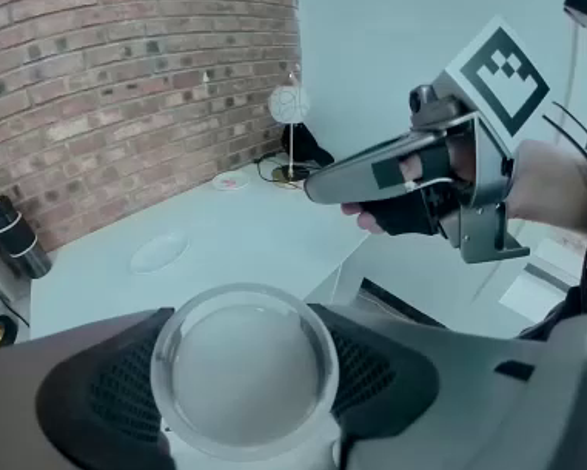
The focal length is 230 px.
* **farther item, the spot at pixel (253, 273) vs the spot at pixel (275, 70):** the spot at pixel (275, 70)
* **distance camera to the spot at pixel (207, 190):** 32.3 inches
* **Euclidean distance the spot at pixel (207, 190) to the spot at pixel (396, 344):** 33.7 inches
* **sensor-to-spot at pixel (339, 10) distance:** 27.4 inches
